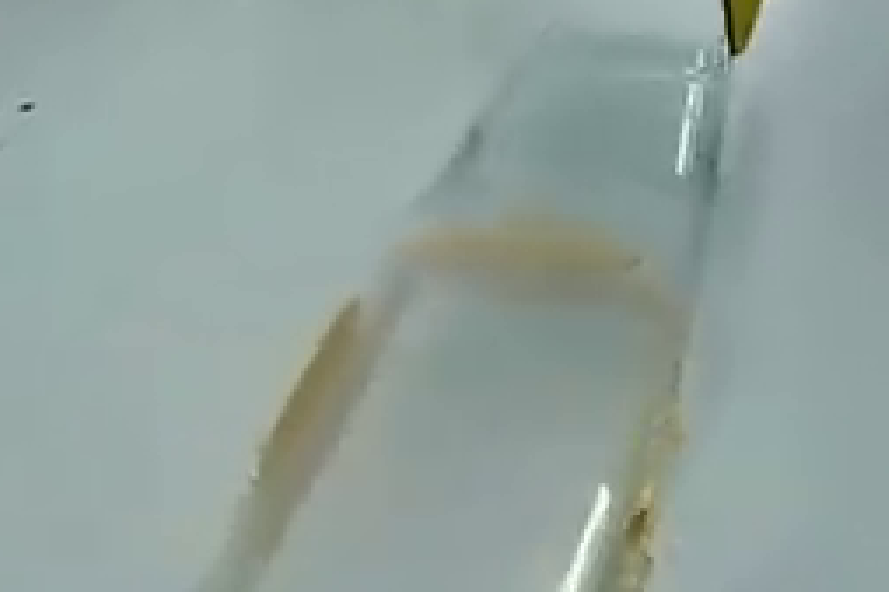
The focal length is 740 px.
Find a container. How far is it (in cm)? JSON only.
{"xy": [425, 590], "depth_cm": 19.3}
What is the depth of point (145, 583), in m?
0.207
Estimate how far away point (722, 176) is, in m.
0.290
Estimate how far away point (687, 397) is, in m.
0.221
